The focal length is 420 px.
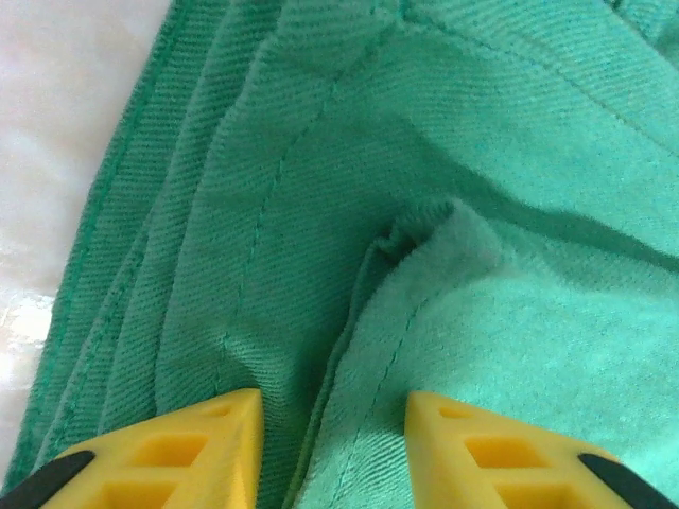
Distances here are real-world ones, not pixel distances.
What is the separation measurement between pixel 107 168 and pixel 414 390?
77mm

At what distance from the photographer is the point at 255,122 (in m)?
0.074

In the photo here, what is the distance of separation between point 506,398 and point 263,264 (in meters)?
0.069

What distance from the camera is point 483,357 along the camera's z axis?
0.093 m

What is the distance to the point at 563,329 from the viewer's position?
103mm

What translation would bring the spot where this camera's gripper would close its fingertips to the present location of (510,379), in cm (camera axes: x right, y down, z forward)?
(4.2, -0.5, 0.7)

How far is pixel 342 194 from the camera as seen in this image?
81 millimetres

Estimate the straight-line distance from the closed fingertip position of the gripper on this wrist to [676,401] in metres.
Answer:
0.107

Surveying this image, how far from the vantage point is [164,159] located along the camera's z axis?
0.080 meters

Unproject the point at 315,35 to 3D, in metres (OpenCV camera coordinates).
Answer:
(-0.003, -0.039, 0.073)

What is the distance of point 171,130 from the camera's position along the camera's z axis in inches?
3.10

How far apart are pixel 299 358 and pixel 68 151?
61mm

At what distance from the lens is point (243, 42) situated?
7.6cm

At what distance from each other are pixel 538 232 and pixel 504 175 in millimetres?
17

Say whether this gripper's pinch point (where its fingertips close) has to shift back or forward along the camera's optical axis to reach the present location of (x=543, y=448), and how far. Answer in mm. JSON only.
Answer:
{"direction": "back", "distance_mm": 28}

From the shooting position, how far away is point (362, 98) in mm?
75

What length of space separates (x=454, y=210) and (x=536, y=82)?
0.099 feet

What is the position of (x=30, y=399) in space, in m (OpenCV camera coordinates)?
(-0.065, 0.030, 0.088)

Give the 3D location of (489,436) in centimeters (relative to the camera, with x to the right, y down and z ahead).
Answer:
(2.7, 3.0, 7.1)

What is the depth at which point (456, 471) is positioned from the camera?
0.199ft

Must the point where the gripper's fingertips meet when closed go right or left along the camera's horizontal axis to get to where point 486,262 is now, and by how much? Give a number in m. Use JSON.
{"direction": "right", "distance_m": 0.030}

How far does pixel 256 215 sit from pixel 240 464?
4.4 cm
